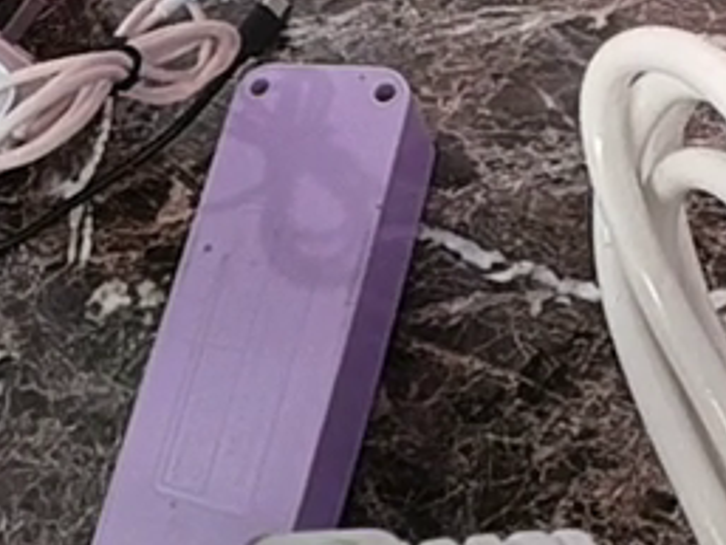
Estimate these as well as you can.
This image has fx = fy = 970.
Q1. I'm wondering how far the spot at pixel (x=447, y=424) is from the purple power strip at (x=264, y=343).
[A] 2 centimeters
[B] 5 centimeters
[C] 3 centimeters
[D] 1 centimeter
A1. [B] 5 centimeters

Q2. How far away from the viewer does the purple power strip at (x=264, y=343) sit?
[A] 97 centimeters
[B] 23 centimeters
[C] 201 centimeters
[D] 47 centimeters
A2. [B] 23 centimeters

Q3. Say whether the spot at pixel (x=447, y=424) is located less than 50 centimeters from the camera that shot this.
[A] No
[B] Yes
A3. [B] Yes

